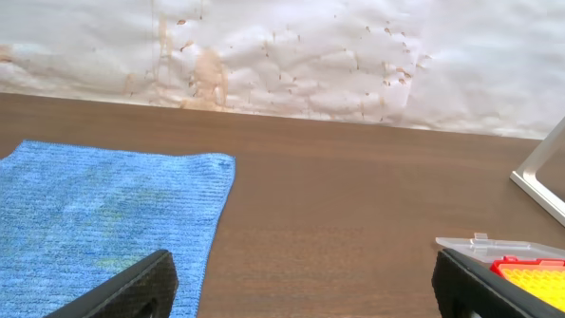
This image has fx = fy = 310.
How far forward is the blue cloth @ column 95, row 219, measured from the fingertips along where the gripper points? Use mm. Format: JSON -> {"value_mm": 171}
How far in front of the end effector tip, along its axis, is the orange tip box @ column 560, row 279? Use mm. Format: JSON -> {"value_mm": 133}
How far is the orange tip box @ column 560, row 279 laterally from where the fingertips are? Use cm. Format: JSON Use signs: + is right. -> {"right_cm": 22.1}
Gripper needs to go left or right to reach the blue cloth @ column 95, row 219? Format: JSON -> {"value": "left"}
